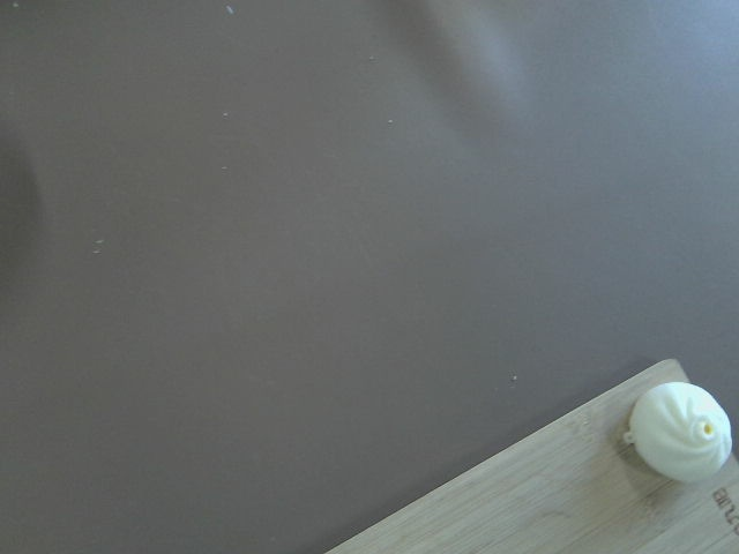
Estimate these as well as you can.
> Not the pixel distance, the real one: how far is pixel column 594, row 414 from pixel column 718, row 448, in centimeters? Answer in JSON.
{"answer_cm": 7.1}
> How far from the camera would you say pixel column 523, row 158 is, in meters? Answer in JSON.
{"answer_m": 0.416}
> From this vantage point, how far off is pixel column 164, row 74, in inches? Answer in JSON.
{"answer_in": 15.8}
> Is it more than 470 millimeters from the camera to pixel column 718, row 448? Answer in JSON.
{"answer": false}
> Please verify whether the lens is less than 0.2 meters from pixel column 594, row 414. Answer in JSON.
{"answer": false}
